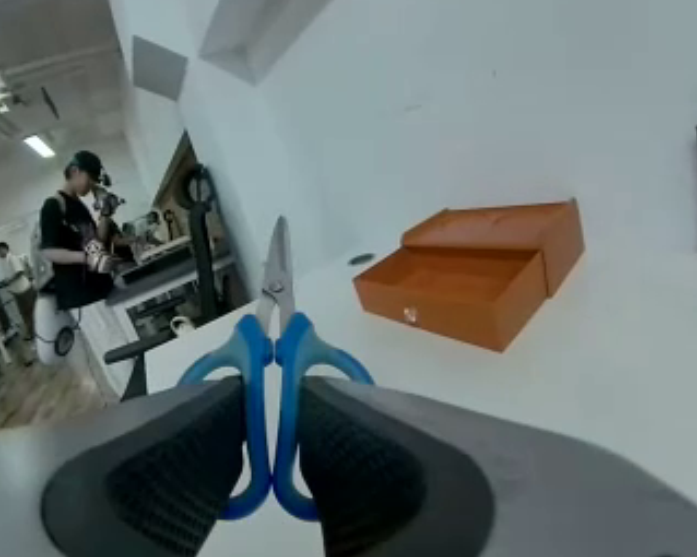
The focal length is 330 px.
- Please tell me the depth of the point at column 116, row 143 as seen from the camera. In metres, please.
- Roughly 5.305 metres
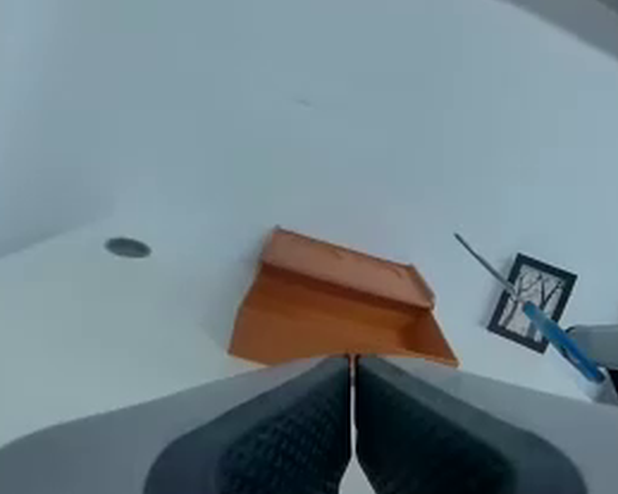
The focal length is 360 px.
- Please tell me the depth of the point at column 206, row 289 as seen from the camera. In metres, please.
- Roughly 0.682 metres
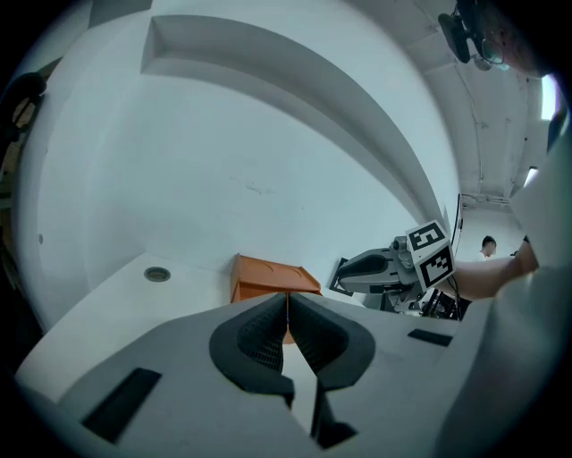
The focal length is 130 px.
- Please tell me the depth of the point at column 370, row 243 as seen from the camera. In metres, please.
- Roughly 0.874 metres
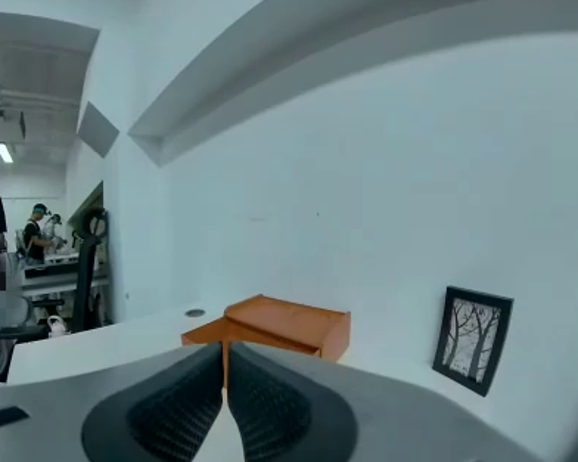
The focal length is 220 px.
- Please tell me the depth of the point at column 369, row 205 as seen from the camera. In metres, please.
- Roughly 0.632 metres
